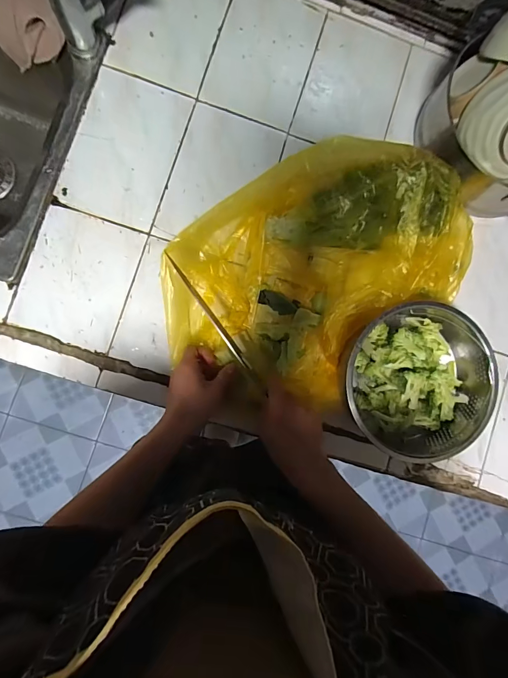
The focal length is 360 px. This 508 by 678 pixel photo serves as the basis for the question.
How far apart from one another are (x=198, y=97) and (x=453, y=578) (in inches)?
63.64

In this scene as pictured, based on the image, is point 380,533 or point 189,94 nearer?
point 380,533

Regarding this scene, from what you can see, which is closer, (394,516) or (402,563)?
(402,563)

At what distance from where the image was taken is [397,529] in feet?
4.101

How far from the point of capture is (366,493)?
48.93 inches

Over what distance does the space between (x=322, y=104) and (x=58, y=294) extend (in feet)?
1.629

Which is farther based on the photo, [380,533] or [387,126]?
[387,126]

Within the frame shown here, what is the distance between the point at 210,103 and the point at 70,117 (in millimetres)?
207

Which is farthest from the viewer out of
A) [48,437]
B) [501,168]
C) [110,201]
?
[48,437]

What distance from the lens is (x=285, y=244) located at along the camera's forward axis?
525mm

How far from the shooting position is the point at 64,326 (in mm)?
513

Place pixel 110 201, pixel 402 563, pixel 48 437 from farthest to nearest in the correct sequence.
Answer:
pixel 48 437, pixel 110 201, pixel 402 563

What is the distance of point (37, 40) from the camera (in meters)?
0.516

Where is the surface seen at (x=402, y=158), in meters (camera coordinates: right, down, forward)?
(0.186, -0.226, 0.446)

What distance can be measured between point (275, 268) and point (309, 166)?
143 mm

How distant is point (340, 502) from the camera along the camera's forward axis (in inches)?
15.86

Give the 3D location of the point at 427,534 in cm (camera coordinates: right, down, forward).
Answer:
(61.0, 68.7, 125.6)

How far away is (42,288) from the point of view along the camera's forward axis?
51.1 centimetres

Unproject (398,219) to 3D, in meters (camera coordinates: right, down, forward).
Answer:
(0.181, -0.150, 0.449)

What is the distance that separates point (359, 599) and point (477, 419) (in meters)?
0.345

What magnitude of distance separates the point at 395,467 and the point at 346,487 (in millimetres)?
175

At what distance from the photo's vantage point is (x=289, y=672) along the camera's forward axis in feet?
0.660

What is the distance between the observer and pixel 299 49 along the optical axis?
1.836ft
